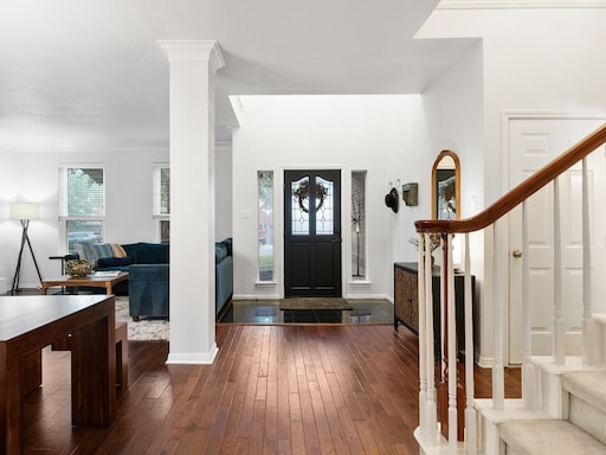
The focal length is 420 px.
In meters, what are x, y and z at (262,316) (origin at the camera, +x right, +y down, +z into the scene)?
(-0.52, 1.11, 5.26)

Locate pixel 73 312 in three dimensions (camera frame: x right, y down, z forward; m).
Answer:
(-1.13, 0.42, 2.01)

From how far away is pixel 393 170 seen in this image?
620 centimetres

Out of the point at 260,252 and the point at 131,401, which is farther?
the point at 260,252

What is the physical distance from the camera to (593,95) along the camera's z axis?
3.44 metres

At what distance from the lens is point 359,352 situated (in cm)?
385

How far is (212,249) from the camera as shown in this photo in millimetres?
3595

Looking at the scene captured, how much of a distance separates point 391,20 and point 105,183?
6.24 m

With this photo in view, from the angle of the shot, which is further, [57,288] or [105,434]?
[57,288]

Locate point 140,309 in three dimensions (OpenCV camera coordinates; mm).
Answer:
(-1936, 976, 4893)

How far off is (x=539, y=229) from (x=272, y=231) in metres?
3.90

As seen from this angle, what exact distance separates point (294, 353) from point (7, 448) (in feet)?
8.13

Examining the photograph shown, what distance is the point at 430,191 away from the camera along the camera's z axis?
4.63 metres

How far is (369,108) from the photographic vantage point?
6514mm

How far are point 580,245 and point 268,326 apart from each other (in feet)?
9.91

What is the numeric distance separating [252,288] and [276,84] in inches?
129

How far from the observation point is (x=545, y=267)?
136 inches

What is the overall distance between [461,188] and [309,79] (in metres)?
1.81

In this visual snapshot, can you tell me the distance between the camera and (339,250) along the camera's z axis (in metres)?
6.62

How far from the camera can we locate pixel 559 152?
344 centimetres

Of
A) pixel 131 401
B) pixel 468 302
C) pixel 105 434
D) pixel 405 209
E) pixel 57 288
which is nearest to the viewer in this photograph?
pixel 468 302

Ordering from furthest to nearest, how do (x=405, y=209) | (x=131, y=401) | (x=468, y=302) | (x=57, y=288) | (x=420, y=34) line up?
(x=57, y=288)
(x=405, y=209)
(x=420, y=34)
(x=131, y=401)
(x=468, y=302)

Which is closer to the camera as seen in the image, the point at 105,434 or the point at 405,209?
the point at 105,434
